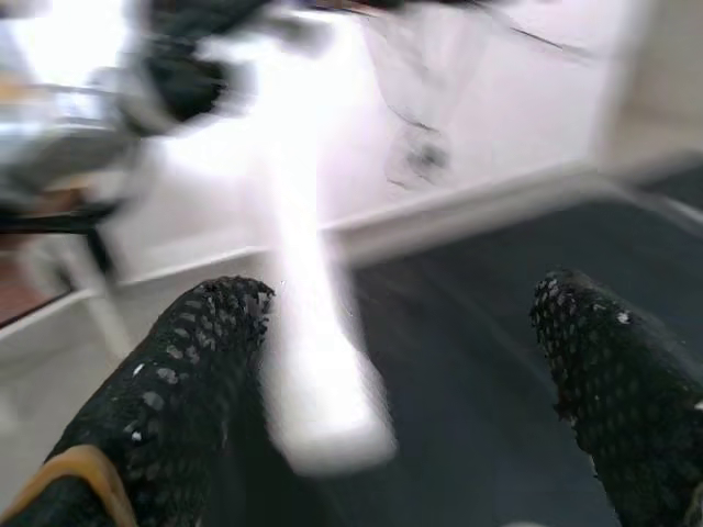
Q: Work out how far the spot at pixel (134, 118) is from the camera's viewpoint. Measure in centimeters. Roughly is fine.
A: About 30 centimeters.
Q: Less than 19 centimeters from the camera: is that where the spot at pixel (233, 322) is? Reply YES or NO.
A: YES
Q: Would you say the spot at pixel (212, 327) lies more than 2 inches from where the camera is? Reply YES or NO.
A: YES
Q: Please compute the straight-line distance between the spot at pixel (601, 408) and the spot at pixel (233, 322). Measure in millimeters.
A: Roughly 66 millimeters in a straight line.
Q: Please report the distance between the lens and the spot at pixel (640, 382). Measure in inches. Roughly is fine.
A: The camera is 3 inches from the spot at pixel (640, 382).
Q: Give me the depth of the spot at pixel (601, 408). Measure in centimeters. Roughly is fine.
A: Approximately 7 centimeters.
